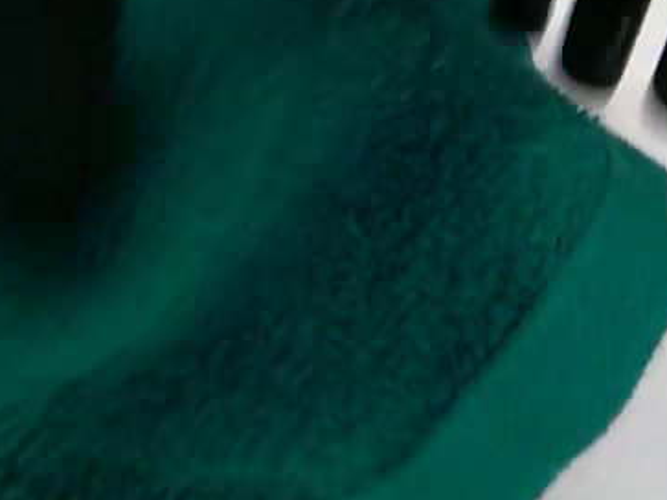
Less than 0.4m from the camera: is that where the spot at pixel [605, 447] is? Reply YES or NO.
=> YES.
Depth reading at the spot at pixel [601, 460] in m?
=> 0.179m.
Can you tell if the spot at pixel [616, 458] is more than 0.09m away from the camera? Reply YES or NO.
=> YES.
